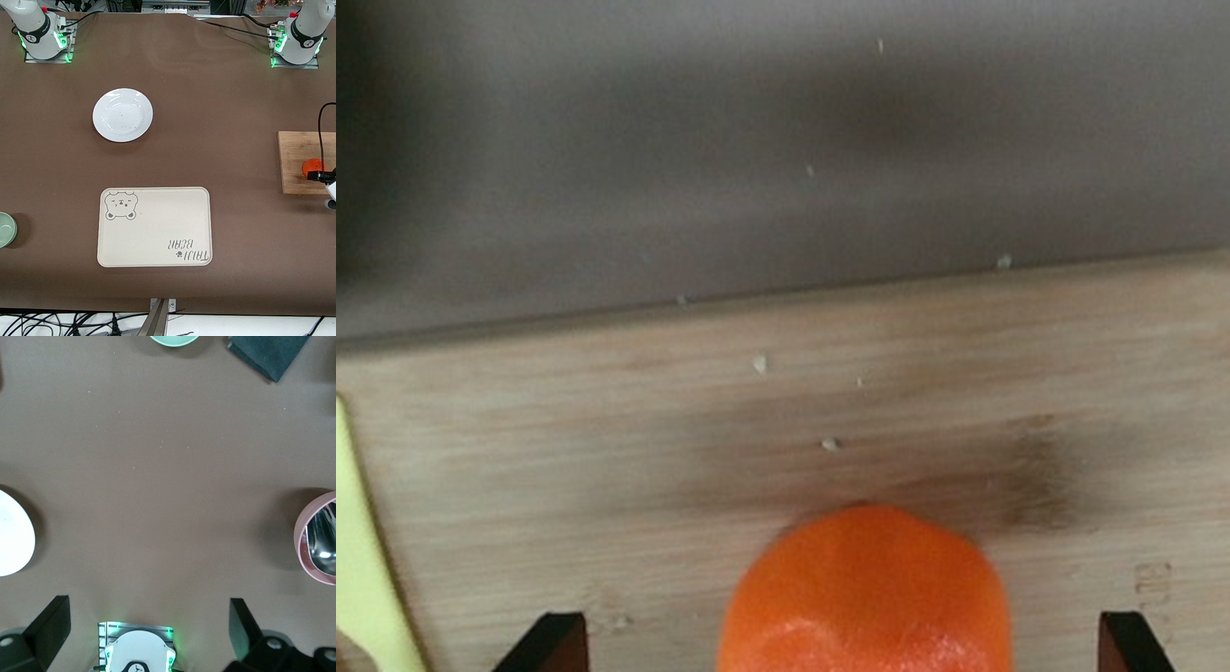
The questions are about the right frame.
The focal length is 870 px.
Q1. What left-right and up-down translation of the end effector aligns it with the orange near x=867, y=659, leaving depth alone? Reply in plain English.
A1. 3 millimeters right and 13 millimeters down to line up with the orange near x=867, y=659.

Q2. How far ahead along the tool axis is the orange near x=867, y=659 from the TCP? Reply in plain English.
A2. About 14 millimeters, forward only.

